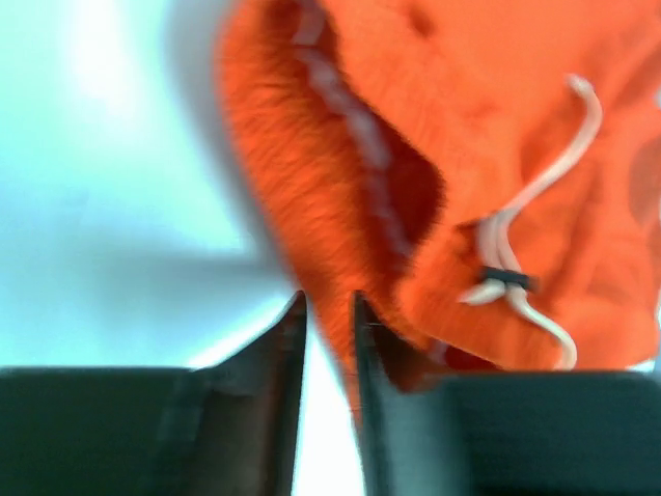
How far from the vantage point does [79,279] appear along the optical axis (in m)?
0.107

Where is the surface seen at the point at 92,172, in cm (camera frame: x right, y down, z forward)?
(-6.4, -2.0, 10.6)

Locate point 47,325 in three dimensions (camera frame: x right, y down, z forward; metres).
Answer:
(-0.075, 0.020, 0.103)

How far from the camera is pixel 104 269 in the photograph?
4.35 inches

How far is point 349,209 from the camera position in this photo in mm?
150

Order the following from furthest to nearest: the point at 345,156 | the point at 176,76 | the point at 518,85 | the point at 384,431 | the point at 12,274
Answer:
the point at 518,85 > the point at 345,156 > the point at 176,76 > the point at 12,274 > the point at 384,431

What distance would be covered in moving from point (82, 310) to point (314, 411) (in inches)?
4.04

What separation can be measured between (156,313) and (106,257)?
22mm

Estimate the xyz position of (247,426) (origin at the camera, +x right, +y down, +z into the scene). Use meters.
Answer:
(-0.010, 0.021, 0.047)

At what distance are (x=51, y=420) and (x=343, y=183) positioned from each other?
126 mm

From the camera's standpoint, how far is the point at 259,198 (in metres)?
0.132

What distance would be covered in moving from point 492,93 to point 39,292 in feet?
0.550

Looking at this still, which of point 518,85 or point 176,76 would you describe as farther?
point 518,85

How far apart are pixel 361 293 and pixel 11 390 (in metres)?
0.122

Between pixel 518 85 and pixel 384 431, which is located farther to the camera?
pixel 518 85

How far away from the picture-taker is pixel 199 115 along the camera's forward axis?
123 millimetres

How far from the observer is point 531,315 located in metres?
0.168

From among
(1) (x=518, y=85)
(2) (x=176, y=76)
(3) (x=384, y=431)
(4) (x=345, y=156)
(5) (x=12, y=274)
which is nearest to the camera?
(3) (x=384, y=431)

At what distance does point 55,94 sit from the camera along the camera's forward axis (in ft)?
0.325

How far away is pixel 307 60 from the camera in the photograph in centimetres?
12.4

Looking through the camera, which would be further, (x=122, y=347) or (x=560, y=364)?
(x=560, y=364)

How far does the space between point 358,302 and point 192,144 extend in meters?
0.072

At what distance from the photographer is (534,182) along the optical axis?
0.234 m
